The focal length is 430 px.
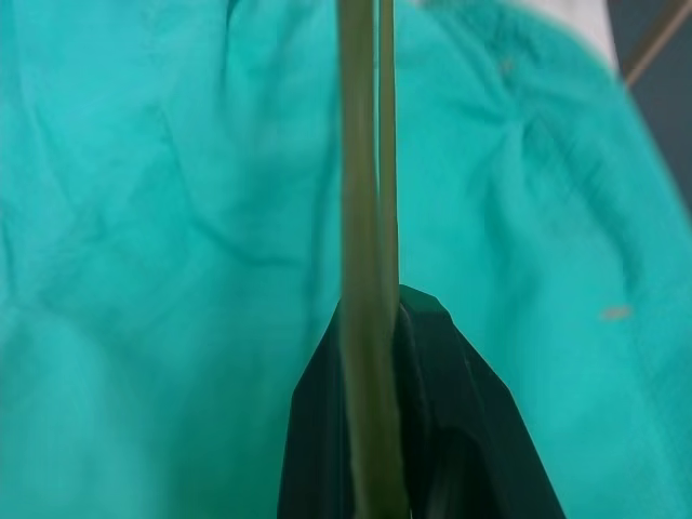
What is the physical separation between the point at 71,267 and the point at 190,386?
2.46 inches

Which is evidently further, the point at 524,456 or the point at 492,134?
the point at 492,134

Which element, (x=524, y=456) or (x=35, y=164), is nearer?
(x=524, y=456)

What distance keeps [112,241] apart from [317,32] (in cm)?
12.2

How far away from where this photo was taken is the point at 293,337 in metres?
0.147

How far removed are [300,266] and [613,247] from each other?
117 mm

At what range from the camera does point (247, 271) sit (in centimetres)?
15.5

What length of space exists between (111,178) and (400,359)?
5.66 inches

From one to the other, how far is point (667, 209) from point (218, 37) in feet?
0.633

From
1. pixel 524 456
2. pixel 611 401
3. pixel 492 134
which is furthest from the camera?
pixel 492 134

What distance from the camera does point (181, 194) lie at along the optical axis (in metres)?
0.166

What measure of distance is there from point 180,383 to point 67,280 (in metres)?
0.056

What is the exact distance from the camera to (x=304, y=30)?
0.609 feet

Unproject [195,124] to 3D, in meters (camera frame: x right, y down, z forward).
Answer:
(-0.060, -0.054, 0.168)

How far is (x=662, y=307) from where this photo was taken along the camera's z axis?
0.146 meters

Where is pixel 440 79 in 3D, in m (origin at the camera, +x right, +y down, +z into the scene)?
(0.042, -0.082, 0.191)

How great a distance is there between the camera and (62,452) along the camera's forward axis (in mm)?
127

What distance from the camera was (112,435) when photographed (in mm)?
130

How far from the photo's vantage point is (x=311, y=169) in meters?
0.170

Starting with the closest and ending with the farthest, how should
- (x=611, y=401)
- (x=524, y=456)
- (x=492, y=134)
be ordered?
(x=524, y=456) < (x=611, y=401) < (x=492, y=134)

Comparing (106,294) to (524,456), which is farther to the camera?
(106,294)

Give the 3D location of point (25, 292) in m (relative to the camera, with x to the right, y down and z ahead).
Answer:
(-0.114, 0.011, 0.148)

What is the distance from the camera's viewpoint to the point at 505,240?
0.527 ft
